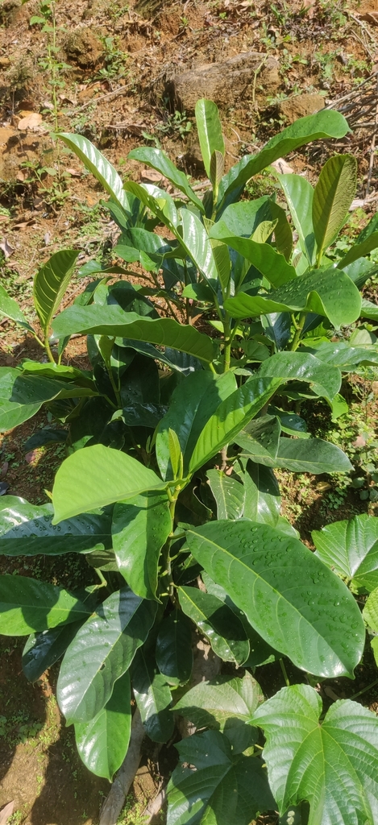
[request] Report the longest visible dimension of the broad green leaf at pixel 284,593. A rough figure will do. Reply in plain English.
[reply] 19 centimetres, roughly.
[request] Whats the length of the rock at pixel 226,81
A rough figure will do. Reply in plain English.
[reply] Around 31 centimetres, longest side.
